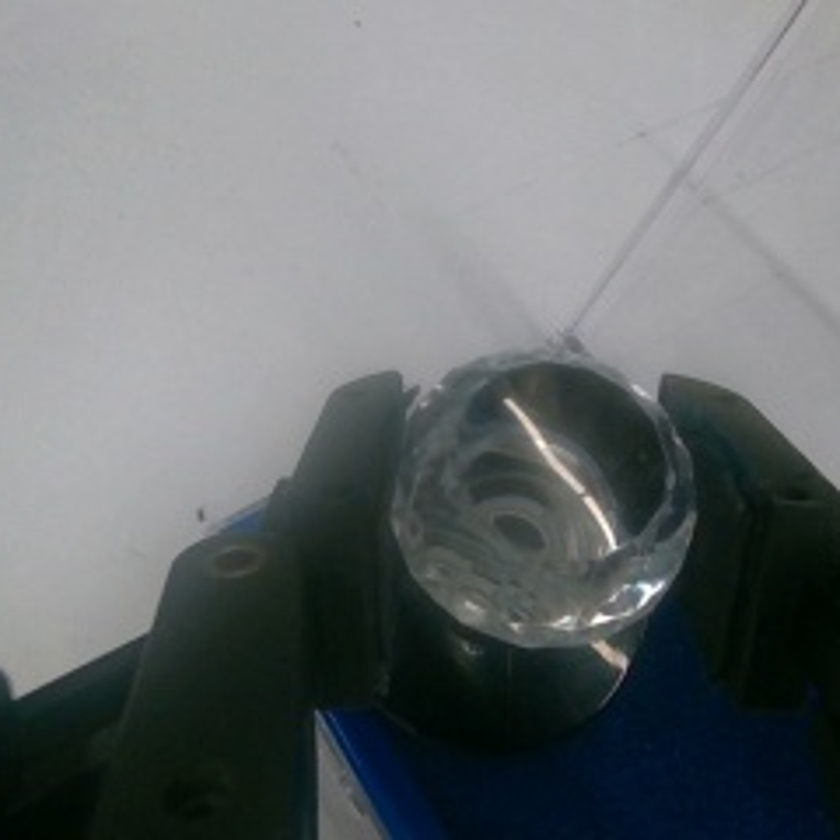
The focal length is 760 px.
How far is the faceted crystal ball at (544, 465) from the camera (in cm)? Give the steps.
Actual size ~ 3.5 cm
Endpoints: (544, 351), (544, 645)
Apparent size = 645 - 351 = 294 px
Depth = focal length * actual size / apparent size = 760 * 3.5 / 294 = 9.0 cm
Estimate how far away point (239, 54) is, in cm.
22.4
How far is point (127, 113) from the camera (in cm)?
20.8
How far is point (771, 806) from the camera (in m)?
0.128
